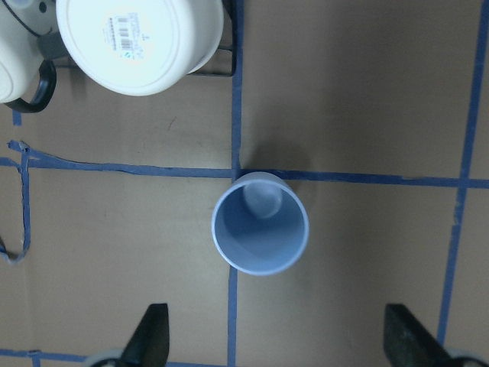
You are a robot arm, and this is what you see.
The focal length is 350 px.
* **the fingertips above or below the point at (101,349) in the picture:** above
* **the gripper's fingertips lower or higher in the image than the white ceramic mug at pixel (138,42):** lower
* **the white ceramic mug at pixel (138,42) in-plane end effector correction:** left: 8cm and up: 14cm
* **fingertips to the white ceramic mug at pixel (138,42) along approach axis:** 7cm
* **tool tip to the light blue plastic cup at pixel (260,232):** 21cm
